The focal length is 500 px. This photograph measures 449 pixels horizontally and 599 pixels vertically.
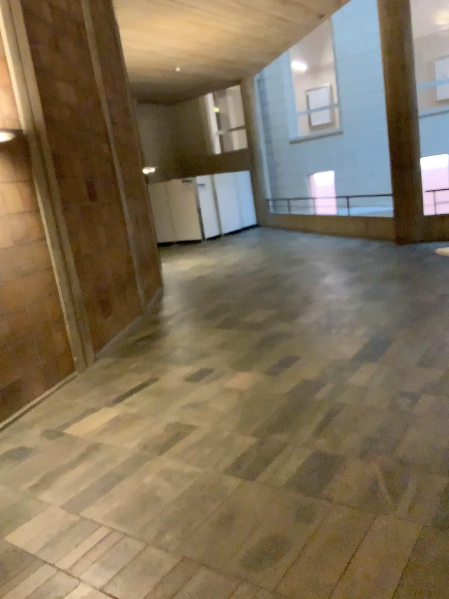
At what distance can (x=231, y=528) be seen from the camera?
2.32 m

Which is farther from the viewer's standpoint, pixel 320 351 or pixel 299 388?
pixel 320 351

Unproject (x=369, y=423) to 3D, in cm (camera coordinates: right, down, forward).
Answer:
(88, 77, 308)

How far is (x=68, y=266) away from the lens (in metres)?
4.70

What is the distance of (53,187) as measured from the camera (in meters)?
4.60

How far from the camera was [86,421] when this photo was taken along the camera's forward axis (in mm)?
3703

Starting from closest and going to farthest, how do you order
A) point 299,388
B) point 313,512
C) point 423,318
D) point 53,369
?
point 313,512 < point 299,388 < point 53,369 < point 423,318

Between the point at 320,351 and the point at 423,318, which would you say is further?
the point at 423,318

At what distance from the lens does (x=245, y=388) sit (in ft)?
12.8

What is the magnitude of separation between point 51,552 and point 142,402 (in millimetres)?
1608

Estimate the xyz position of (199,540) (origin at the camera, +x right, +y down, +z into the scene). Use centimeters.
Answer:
(-12, 110, 228)

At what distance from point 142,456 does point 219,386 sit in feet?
3.52

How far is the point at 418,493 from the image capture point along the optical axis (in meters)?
2.38

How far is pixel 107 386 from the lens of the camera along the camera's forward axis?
4.37m

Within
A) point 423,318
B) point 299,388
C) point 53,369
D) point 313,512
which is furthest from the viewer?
point 423,318

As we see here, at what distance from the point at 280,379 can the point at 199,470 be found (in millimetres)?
1315

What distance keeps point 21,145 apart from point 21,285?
1.18 metres

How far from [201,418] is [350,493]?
1.30m

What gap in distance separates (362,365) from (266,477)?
164 centimetres

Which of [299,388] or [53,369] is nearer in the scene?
[299,388]

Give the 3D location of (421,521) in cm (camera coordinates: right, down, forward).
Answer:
(85, 98, 220)

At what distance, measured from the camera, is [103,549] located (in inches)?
91.0

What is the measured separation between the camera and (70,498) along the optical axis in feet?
9.03
